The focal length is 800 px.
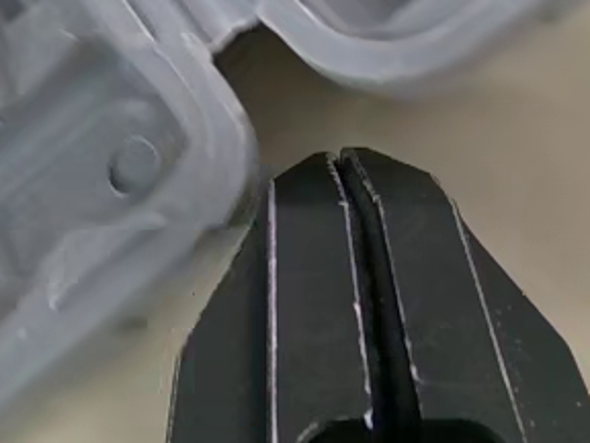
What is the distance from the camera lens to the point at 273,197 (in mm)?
84

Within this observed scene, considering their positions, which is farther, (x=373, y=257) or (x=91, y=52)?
(x=91, y=52)

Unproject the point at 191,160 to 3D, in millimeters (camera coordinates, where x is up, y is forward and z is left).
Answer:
(7, 88, 12)

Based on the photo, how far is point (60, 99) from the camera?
103mm

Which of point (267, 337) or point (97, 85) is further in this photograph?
point (97, 85)

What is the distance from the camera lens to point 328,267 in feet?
0.235

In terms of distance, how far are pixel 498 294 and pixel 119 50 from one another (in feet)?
0.185

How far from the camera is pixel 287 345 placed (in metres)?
0.064

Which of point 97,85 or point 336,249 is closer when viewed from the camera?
point 336,249

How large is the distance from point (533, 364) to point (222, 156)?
0.038 meters

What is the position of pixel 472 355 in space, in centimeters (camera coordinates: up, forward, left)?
(-1.0, 6.3, -1.3)

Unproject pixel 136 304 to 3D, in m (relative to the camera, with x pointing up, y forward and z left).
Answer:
(-0.009, 0.088, 0.017)

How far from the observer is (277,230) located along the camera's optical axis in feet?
0.258

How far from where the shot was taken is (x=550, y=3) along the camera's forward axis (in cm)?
8.3

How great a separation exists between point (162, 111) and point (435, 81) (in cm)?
3.4

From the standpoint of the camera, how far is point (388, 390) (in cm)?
6.3

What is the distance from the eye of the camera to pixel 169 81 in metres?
0.093

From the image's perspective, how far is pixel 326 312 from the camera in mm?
66
